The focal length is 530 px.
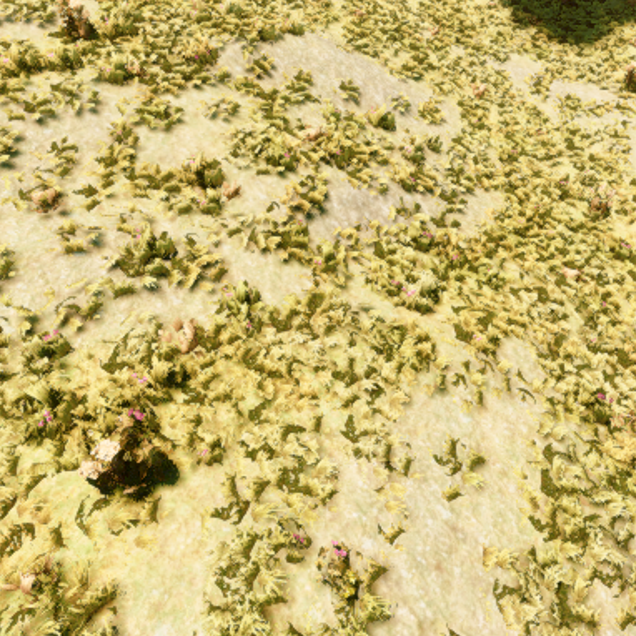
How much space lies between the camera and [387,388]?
6.93 metres

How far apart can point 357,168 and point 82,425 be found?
651 centimetres

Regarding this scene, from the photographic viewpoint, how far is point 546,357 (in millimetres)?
8332

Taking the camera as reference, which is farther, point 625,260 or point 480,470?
point 625,260

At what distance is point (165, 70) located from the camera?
32.7 ft

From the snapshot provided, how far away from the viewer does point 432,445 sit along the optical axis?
666 centimetres

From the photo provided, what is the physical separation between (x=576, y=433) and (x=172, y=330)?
5.62 m

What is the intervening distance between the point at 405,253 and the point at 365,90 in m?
5.24

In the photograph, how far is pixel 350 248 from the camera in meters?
8.94

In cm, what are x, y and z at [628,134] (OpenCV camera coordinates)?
(880, -521, 1410)

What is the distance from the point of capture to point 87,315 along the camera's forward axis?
22.7ft

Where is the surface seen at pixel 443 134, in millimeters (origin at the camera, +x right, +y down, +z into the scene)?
(3142, -4610, 12634)

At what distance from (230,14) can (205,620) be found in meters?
11.8

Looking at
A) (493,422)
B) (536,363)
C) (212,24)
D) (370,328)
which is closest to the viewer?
(493,422)

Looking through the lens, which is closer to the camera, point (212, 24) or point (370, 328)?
point (370, 328)

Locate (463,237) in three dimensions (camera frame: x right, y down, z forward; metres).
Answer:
(2.83, -1.59, 10.07)

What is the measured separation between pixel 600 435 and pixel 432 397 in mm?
2573

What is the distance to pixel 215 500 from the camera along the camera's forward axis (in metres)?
5.68

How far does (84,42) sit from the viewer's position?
32.3ft

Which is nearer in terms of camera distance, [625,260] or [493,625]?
[493,625]

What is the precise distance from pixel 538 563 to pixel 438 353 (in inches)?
107

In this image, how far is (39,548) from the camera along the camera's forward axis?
519cm

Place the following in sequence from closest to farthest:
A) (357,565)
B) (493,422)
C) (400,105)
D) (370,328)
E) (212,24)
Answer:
1. (357,565)
2. (493,422)
3. (370,328)
4. (212,24)
5. (400,105)
